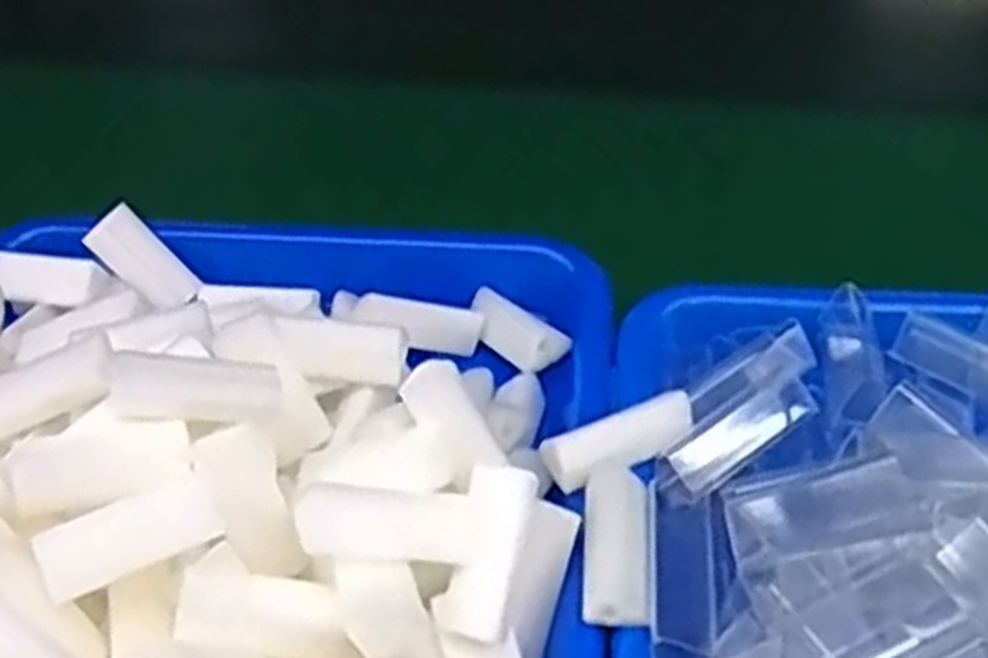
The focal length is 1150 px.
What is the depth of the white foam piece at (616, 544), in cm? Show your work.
Edge pixels: (616, 463), (616, 627)
Real span ≈ 4.7 cm
Span in pixels = 627 - 463 = 164 px
Depth = focal length · real span / span in pixels = 1150 · 4.7 / 164 = 33.0 cm
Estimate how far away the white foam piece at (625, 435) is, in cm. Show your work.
Edge pixels: (548, 470), (691, 408)
Real span ≈ 4.8 cm
Span in pixels = √((691 - 548)² + (470 - 408)²) = 156 px
Depth = focal length · real span / span in pixels = 1150 · 4.8 / 156 = 35.4 cm
